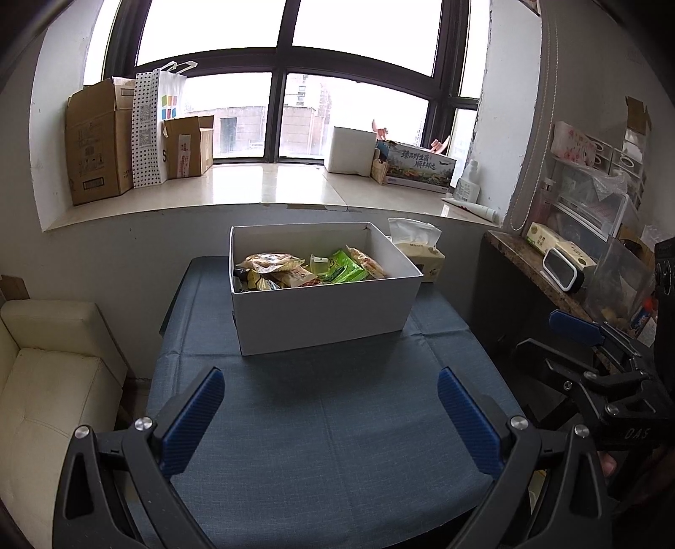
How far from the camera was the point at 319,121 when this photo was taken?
0.918m

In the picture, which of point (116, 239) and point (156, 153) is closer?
point (116, 239)

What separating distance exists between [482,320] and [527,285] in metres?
0.283

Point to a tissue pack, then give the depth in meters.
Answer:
[417,251], 0.555 meters

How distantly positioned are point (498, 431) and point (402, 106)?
1265 mm

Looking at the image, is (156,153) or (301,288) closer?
(301,288)

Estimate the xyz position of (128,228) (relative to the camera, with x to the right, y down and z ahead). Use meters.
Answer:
(-0.495, -0.156, 0.469)

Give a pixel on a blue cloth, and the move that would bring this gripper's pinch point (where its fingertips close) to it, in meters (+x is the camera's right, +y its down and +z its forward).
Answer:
[328,435], offset (-0.005, 0.143, 0.159)

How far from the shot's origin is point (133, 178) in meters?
0.590

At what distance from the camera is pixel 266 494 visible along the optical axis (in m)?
0.217

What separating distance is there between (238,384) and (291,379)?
7.6cm

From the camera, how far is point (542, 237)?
2.022 ft

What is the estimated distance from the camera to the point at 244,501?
20.4 cm

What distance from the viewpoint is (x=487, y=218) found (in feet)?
2.415

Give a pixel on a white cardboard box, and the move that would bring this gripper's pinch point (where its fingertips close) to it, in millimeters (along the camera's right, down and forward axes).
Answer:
[325,313], offset (-10, -6, 235)

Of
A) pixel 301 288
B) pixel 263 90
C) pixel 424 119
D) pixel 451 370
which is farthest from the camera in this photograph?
pixel 424 119

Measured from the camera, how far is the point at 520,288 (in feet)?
3.075

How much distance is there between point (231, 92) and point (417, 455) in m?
1.234

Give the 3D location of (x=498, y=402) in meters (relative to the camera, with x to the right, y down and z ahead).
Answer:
(0.279, 0.184, 0.343)

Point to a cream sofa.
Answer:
(46, 380)

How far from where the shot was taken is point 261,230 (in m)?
0.468
